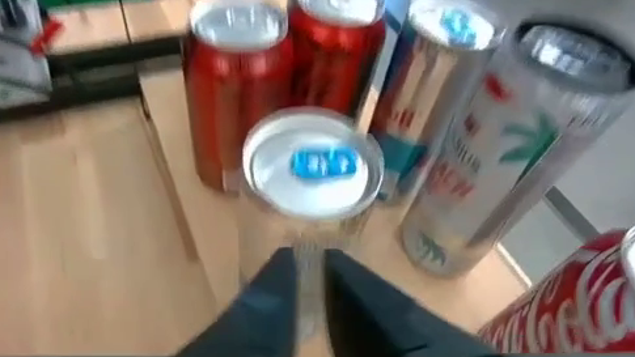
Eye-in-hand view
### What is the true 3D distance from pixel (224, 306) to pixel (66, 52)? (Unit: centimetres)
32.9

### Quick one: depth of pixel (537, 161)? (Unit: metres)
0.199

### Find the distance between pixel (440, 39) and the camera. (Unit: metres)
0.225

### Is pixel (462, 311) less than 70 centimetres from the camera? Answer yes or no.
Yes

